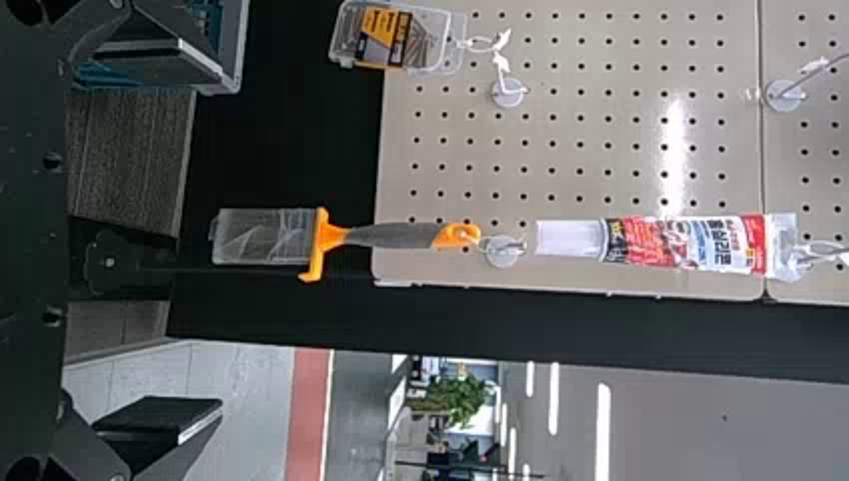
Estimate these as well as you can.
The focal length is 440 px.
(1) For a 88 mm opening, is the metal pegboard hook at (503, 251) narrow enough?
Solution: Yes.
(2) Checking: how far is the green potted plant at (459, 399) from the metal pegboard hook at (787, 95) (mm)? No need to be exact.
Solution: About 3035 mm.
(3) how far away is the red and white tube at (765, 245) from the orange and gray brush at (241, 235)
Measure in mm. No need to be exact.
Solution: About 437 mm.
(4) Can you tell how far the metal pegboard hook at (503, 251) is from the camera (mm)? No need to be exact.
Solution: About 449 mm.
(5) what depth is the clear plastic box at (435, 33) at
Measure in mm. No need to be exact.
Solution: About 389 mm.
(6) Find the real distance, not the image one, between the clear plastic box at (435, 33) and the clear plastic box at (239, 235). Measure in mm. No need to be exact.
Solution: About 251 mm.
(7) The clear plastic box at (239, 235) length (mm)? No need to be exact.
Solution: About 93 mm.
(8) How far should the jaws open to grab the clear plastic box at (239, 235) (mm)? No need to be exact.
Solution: About 49 mm.
